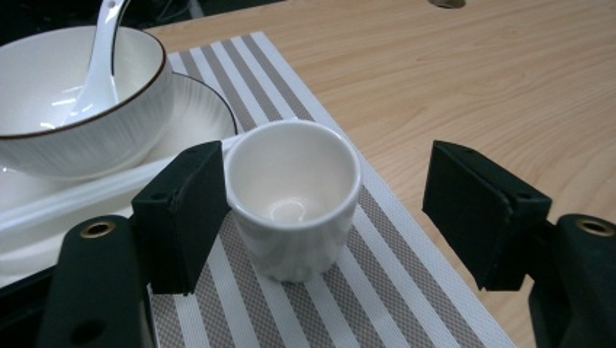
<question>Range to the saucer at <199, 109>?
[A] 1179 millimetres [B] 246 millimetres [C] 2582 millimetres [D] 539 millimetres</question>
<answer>[B] 246 millimetres</answer>
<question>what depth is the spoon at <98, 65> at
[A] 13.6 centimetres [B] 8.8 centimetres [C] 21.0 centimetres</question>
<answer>[C] 21.0 centimetres</answer>
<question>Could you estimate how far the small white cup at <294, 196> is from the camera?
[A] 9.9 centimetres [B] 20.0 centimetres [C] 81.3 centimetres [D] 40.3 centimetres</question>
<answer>[B] 20.0 centimetres</answer>
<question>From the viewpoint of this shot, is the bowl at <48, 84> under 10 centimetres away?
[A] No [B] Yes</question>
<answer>[A] No</answer>
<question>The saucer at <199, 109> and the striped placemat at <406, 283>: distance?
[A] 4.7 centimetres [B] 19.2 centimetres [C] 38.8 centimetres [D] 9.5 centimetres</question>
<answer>[B] 19.2 centimetres</answer>
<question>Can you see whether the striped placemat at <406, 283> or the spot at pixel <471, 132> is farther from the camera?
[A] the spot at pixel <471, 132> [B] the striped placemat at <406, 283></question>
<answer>[A] the spot at pixel <471, 132></answer>
